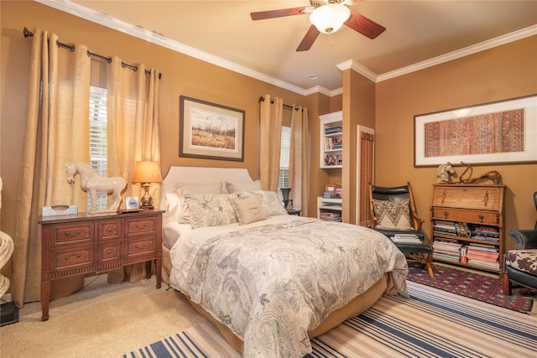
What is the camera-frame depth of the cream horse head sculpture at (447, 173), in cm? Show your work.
Opposite edges: (447, 161), (447, 182)
Actual size across the view ≈ 28.5 cm
Apparent size = 182 - 161 = 21 px
Focal length ≈ 250 px
Depth = focal length × actual size / apparent size = 250 × 28.5 / 21 = 339.3 cm
